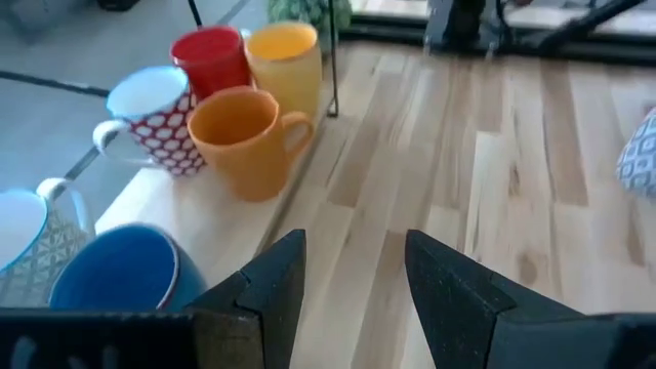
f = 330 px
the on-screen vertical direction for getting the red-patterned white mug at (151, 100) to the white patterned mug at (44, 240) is down
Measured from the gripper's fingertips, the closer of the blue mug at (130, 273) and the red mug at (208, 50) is the blue mug.
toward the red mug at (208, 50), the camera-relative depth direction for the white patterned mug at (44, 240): farther
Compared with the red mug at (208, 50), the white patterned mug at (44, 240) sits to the left in the photo.
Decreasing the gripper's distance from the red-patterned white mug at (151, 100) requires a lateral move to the left.
